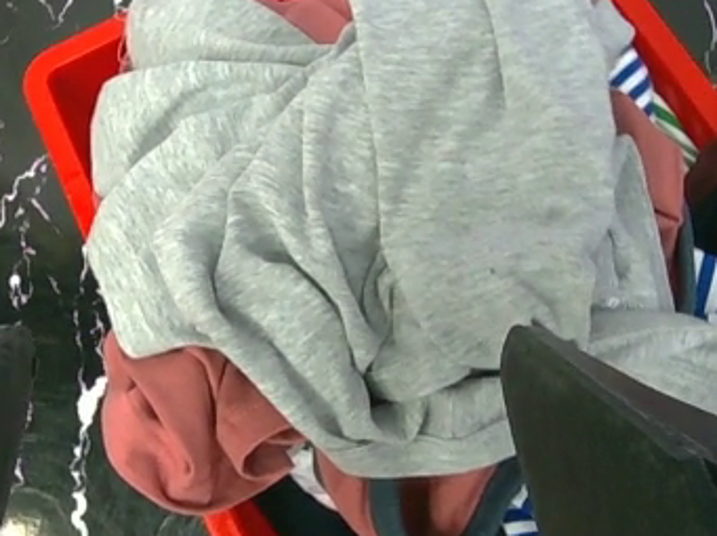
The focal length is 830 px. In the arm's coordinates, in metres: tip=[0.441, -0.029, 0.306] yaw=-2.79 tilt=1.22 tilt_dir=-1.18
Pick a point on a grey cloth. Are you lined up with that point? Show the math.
Grey cloth: at (343, 213)
Where the gripper would land if lowered vertically: (318, 435)
Error right in the picture ≈ 0.012 m
Error up in the picture ≈ 0.076 m
Picture right, in the arm's axes = (cos(yaw), sin(yaw)) = (cos(-2.79), sin(-2.79)) = (-0.939, -0.344)
Picture up, in the arm's axes = (-sin(yaw), cos(yaw)) = (0.344, -0.939)
Move = error right × picture right + error up × picture up = 0.012 × (-0.939, -0.344) + 0.076 × (0.344, -0.939) = (0.015, -0.075) m
Goal = tip + move = (0.441, -0.029) + (0.015, -0.075) = (0.456, -0.104) m
Length of the move = √(0.015² + (-0.075)²) = 0.076 m
Lined up (within 0.02 m)? 0.076 ≥ 0.02, so no
